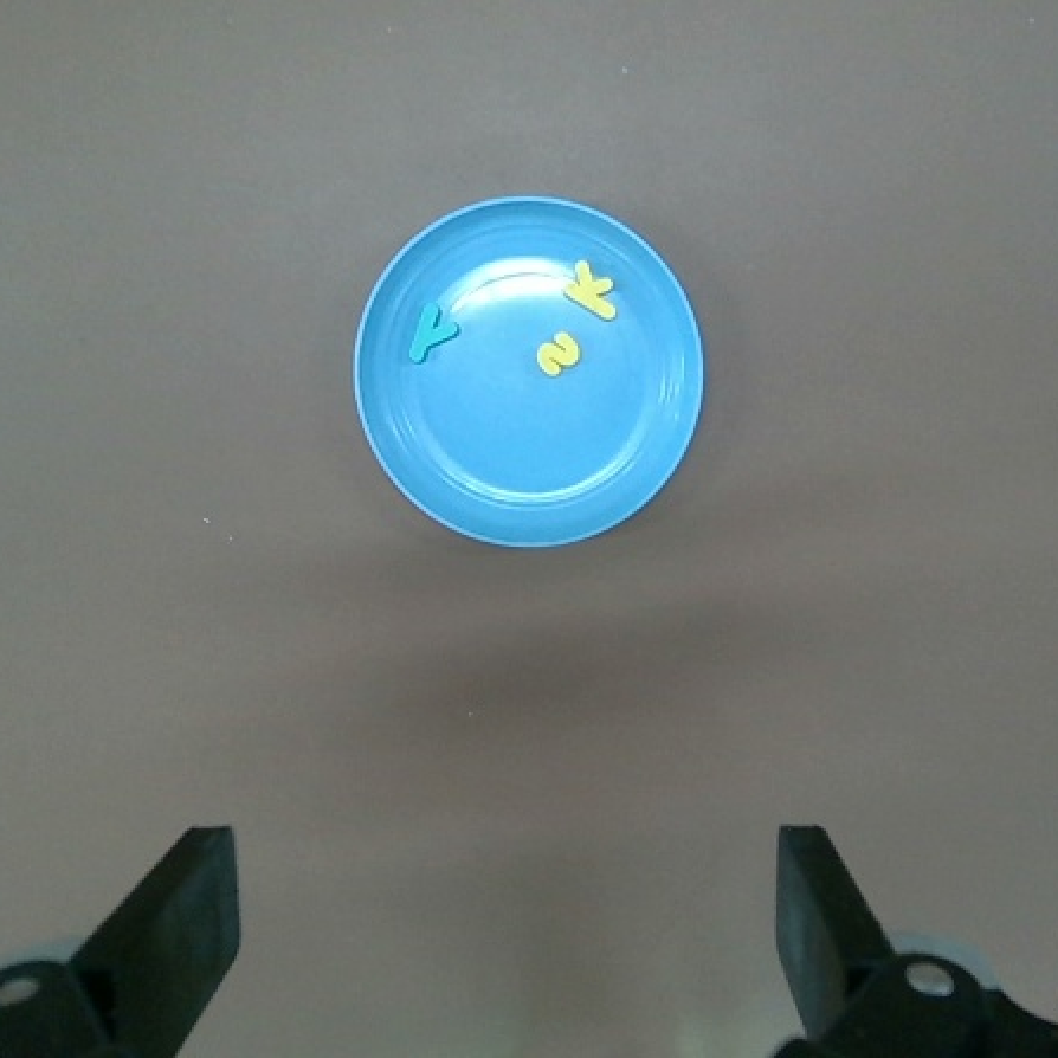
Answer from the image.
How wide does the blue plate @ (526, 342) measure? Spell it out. Twenty centimetres.
